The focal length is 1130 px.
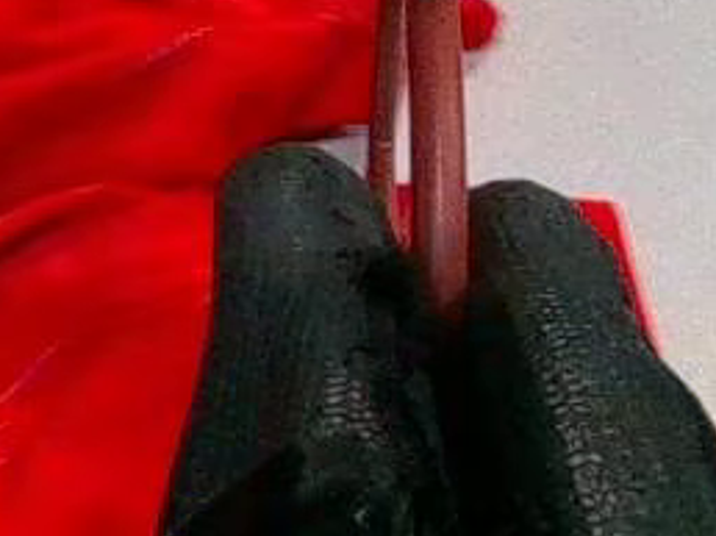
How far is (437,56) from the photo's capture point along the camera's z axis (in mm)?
84

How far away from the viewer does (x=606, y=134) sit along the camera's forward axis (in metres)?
0.32

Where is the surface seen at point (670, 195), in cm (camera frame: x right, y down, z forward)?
(8.0, -1.9, 29.3)

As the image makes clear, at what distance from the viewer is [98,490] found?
0.679ft

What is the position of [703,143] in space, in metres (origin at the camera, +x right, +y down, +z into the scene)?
(0.095, -0.035, 0.313)

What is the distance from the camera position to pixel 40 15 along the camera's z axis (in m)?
0.24

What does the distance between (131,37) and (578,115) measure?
136 millimetres

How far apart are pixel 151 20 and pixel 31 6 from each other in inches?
1.07

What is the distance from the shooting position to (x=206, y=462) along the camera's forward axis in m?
0.07

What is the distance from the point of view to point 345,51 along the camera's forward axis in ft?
0.94

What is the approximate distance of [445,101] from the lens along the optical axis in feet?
0.27

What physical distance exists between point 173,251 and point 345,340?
17.2 centimetres

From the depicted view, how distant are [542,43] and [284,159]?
0.933 feet

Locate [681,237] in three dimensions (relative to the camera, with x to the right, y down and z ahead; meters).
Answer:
(0.079, -0.008, 0.279)

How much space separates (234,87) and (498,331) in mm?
195

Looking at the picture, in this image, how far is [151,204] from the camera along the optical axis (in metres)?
0.24

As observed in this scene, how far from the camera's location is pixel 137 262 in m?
0.23
